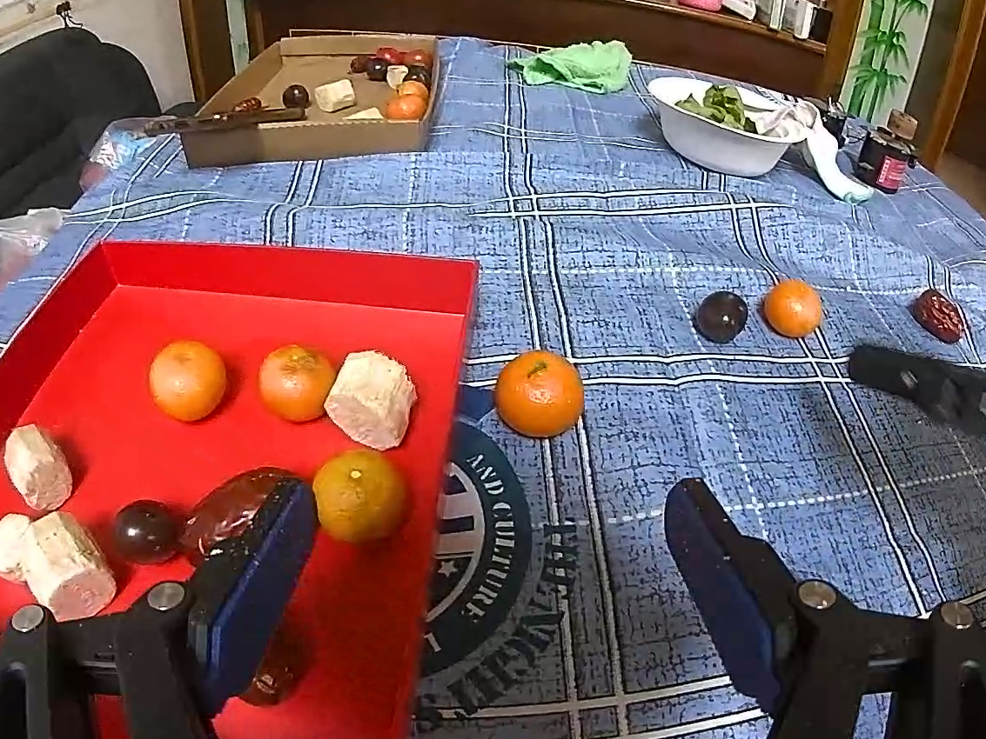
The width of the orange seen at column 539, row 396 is 3.5 cm.
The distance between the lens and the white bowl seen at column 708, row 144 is 39.6 cm.
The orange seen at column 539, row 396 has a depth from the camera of 20.2 cm.
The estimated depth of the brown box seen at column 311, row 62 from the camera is 57.9 cm.
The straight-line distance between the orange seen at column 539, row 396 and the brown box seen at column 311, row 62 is 58.2 cm.
